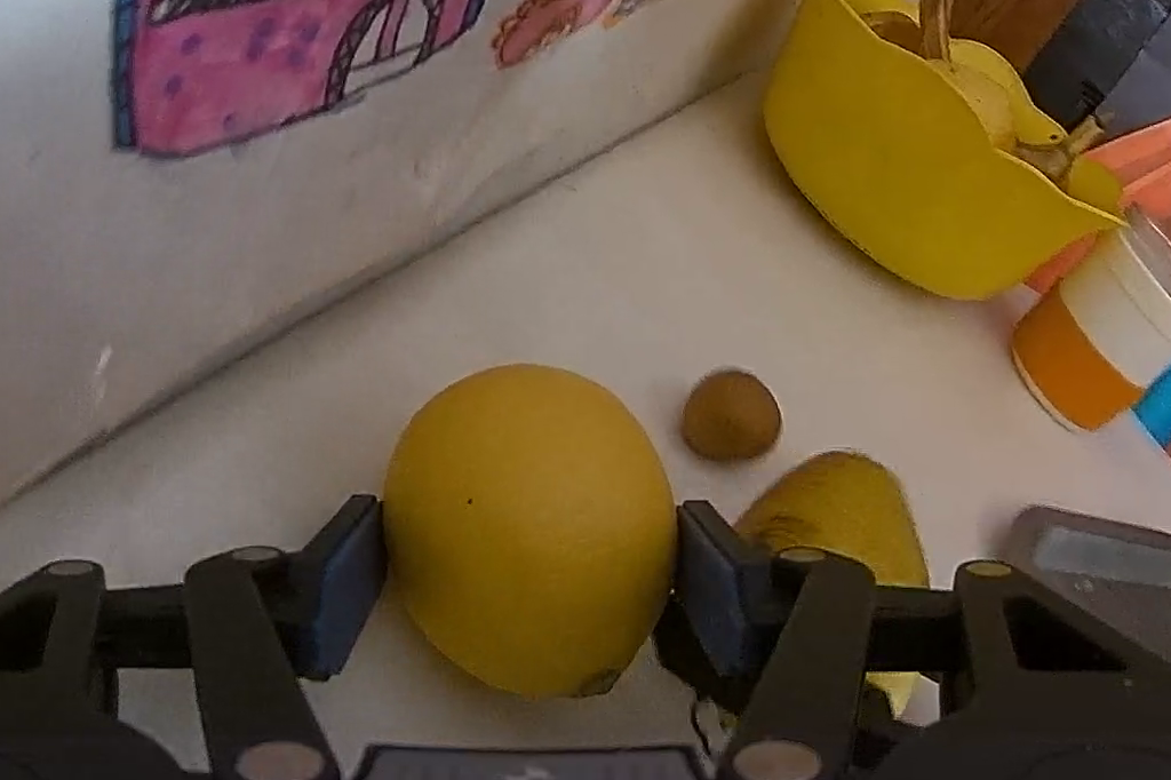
Once the photo is flipped top to bottom, which side of the frame holds the metal tray at pixel (x=1137, y=585), left or right?
a) right
b) left
-> a) right
Which side edge, left or right, would the orange-and-white cup leave the frame through if it took the longest horizontal path out?
a) left
b) right
-> a) left
Which way, left or right in the image, would the round yellow lemon be shoved if the orange-and-white cup were pushed straight into it?
a) right
b) left
-> b) left
If someone looks at a mirrored copy of this photo, which side, right or left, should they search for the yellow scalloped bowl at pixel (x=900, y=174)?
a) left
b) right
-> a) left
If a sonar at the camera pinged, whose echo would come back last, the orange-and-white cup or the round yellow lemon?
a) the orange-and-white cup
b) the round yellow lemon
-> a) the orange-and-white cup
